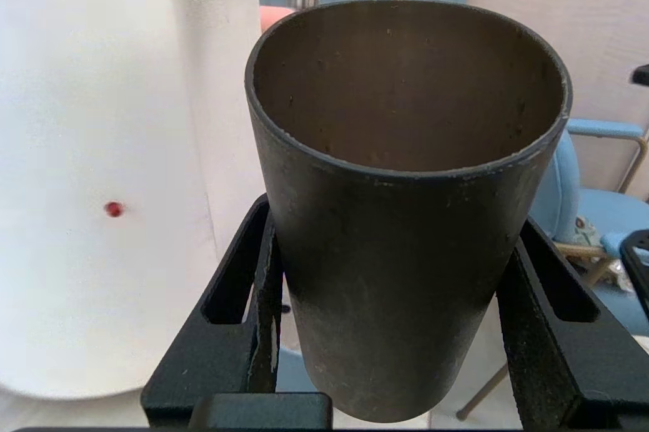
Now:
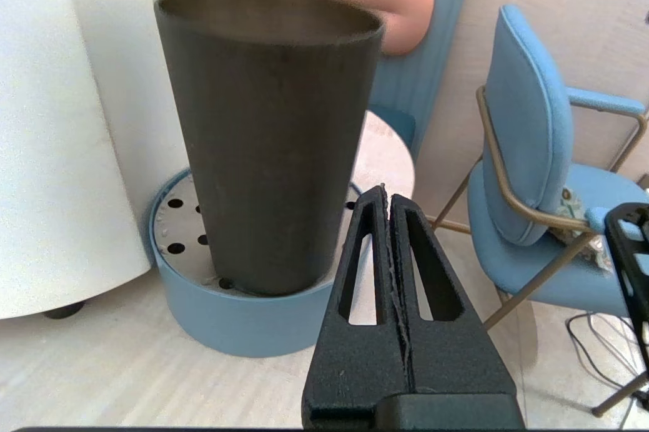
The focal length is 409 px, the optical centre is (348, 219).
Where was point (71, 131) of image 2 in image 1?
[190, 236]
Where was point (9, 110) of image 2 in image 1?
[151, 228]
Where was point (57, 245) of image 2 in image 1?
[170, 325]
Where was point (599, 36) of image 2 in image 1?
[589, 69]
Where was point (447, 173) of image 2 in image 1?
hidden
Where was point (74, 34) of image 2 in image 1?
[198, 167]
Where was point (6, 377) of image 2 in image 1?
out of view
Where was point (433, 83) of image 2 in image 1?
hidden
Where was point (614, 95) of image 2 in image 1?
[611, 120]
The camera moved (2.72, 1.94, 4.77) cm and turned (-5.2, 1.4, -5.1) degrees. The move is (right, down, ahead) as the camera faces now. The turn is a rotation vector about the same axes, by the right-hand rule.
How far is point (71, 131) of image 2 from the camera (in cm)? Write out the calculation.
Match in image 1: (190, 236)
Lens distortion: small
Corrected for the turn = (190, 236) rotated by (5.2, -1.4, 5.1) degrees = (179, 184)
Parallax in x = 179 - 71 = 108 px
Pixels from centre = 179 - 348 = -169 px
Depth = (focal length * move right - pixels from centre * move ahead) / parallax = (409 * 2.72 - (-169) * 4.77) / 108 = (1112.48 - (-806.13)) / 108 = 1918.61 / 108 = 17.8 cm
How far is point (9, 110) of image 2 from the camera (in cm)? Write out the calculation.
Match in image 1: (151, 228)
Lens distortion: small
Corrected for the turn = (151, 228) rotated by (5.2, -1.4, 5.1) degrees = (139, 172)
Parallax in x = 139 - 9 = 130 px
Pixels from centre = 139 - 348 = -209 px
Depth = (focal length * move right - pixels from centre * move ahead) / parallax = (409 * 2.72 - (-209) * 4.77) / 130 = (1112.48 - (-996.93)) / 130 = 2109.41 / 130 = 16.2 cm
